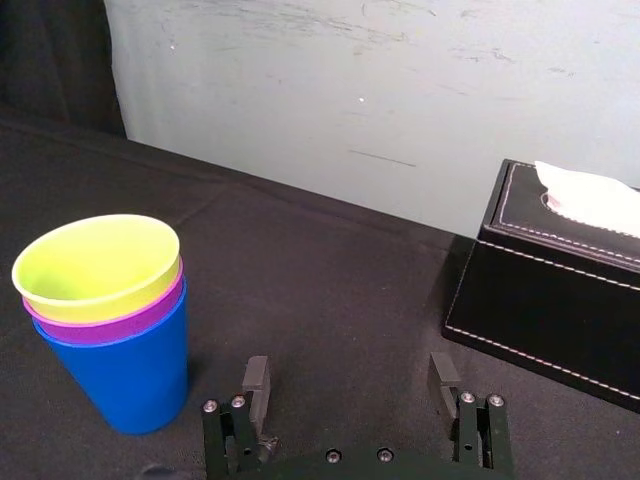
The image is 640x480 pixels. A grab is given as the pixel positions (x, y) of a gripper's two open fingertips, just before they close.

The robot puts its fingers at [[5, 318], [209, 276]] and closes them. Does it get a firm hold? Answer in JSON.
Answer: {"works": true}

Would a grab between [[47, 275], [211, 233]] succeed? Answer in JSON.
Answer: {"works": false, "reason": "slips"}

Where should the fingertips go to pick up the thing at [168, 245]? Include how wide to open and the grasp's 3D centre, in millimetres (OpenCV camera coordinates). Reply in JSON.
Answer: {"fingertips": [[5, 334], [204, 274]], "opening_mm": 85, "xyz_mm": [-97, 26, 183]}

